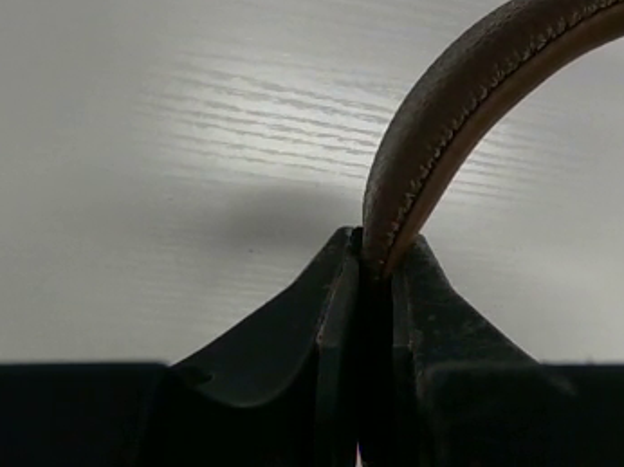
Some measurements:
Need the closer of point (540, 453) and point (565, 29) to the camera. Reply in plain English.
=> That would be point (540, 453).
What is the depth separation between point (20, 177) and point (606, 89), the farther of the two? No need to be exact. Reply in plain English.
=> Close to 3 inches.
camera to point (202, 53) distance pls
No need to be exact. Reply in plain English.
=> Depth: 10 inches.
